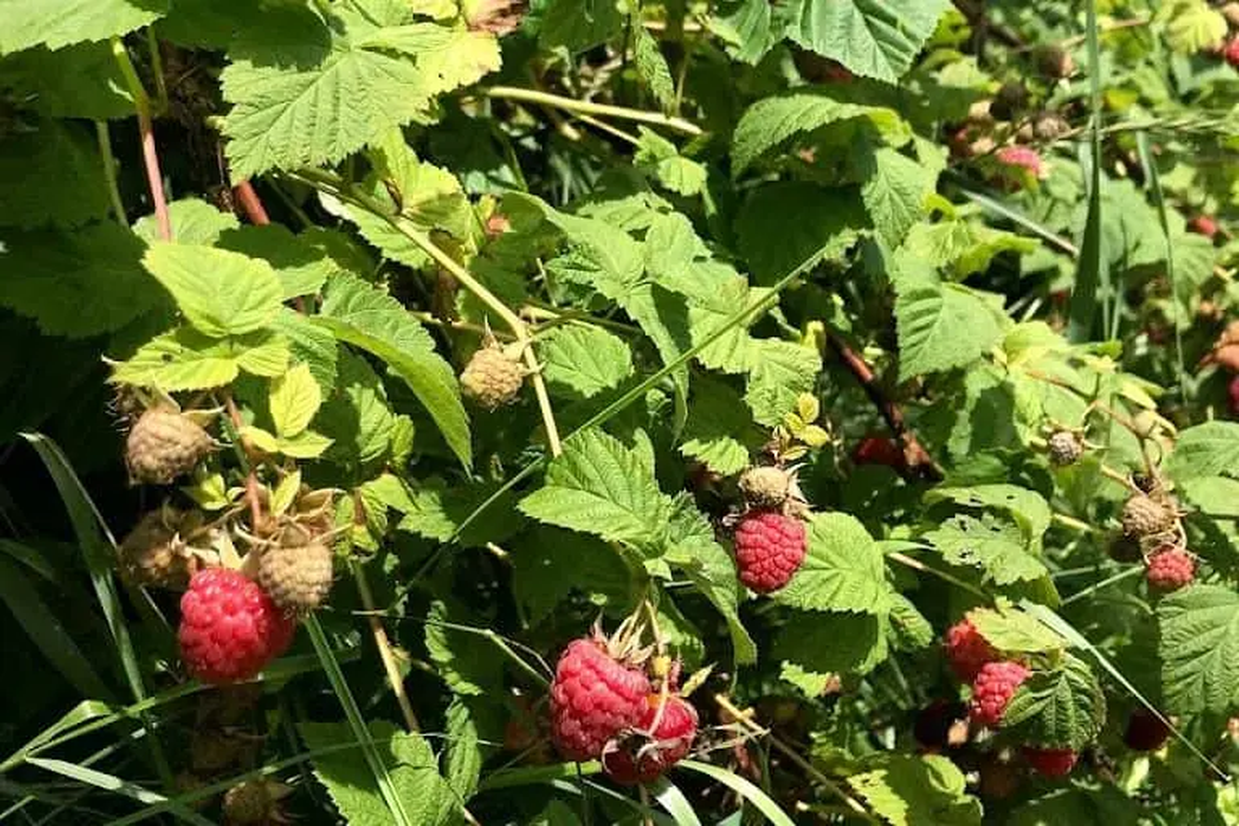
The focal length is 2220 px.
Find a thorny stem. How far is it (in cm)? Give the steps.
Location: (465, 279)
Opposite edges: (310, 170), (562, 450)
Span in the image = √((562 − 310)² + (450 − 170)²) = 377 px
Actual span ≈ 7.4 cm
Depth = focal length × actual span / span in the image = 2220 × 7.4 / 377 = 43.6 cm
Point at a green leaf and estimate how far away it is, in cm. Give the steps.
Location: (399, 352)
Opposite edges: (333, 278), (471, 460)
Span in the image = √((471 − 333)² + (460 − 278)²) = 228 px
Actual span ≈ 4.2 cm
Depth = focal length × actual span / span in the image = 2220 × 4.2 / 228 = 40.9 cm
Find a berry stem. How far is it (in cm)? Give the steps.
Location: (384, 647)
Opposite edges: (352, 560), (415, 731)
Span in the image = √((415 − 352)² + (731 − 560)²) = 182 px
Actual span ≈ 3.5 cm
Depth = focal length × actual span / span in the image = 2220 × 3.5 / 182 = 42.7 cm
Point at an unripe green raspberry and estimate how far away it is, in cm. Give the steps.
Location: (165, 446)
Opposite edges: (125, 460), (205, 431)
Span in the image = √((205 − 125)² + (460 − 431)²) = 85 px
Actual span ≈ 1.3 cm
Depth = focal length × actual span / span in the image = 2220 × 1.3 / 85 = 34.0 cm
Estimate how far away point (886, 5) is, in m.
0.489
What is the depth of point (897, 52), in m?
0.486
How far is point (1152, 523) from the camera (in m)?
0.488
